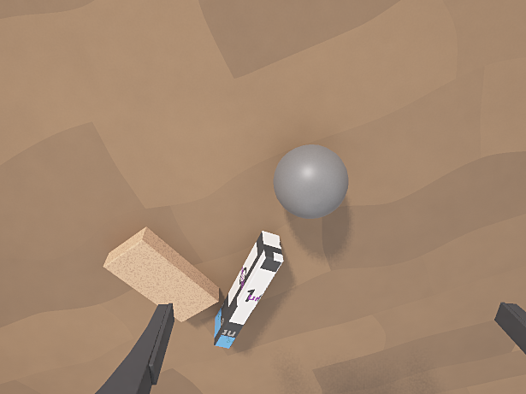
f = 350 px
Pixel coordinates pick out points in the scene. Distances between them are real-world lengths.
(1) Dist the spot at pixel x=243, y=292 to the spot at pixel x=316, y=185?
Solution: 96 millimeters
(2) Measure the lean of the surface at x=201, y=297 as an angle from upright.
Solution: 90°
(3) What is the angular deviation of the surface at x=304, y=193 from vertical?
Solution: 67°
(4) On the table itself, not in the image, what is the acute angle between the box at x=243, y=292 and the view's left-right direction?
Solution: 66°
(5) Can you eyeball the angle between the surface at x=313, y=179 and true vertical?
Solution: 56°
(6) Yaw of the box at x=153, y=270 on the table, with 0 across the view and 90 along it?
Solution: 54°
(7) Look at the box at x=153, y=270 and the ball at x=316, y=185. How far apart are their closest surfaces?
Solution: 84 millimeters
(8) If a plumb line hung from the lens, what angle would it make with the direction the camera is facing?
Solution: 32°
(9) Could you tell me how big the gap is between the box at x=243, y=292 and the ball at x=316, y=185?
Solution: 33 millimeters
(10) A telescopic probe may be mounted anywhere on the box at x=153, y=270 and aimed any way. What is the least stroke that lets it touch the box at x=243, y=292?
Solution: 8 millimeters
